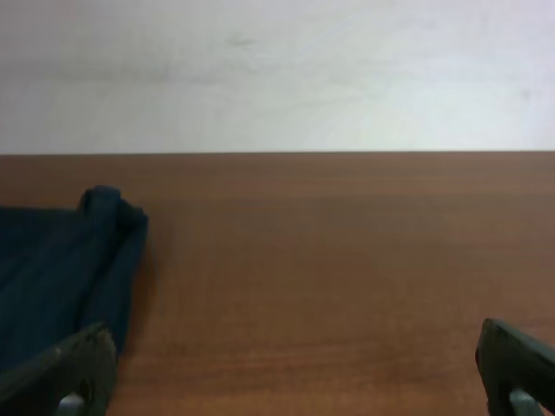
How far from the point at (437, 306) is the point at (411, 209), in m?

0.168 m

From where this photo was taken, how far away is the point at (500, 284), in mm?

348 mm

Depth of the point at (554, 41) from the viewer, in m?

0.540 m

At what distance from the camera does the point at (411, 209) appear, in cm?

46.9 cm

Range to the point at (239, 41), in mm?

544 mm

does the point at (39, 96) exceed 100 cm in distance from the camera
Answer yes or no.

no

